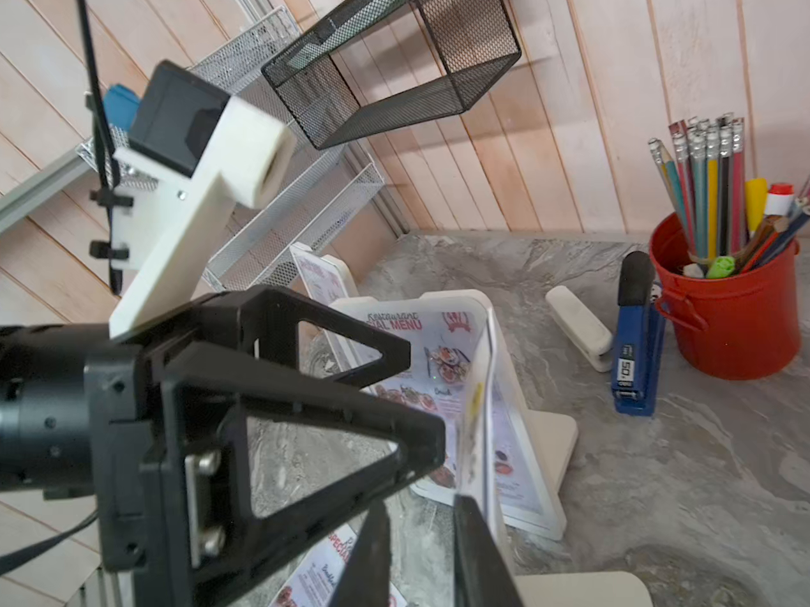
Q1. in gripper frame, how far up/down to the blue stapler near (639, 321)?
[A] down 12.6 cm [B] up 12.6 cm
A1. A

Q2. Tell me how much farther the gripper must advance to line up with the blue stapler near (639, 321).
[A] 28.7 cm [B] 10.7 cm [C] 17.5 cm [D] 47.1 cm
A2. A

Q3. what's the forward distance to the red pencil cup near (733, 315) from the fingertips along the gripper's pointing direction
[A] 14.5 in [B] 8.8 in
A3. B

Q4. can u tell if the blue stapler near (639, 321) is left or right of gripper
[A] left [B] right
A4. B

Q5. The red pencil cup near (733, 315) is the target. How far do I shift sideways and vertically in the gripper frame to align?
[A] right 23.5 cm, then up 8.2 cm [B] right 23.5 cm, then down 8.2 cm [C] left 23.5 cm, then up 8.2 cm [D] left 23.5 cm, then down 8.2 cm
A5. B

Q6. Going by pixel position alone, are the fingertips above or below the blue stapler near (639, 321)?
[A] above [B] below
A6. B

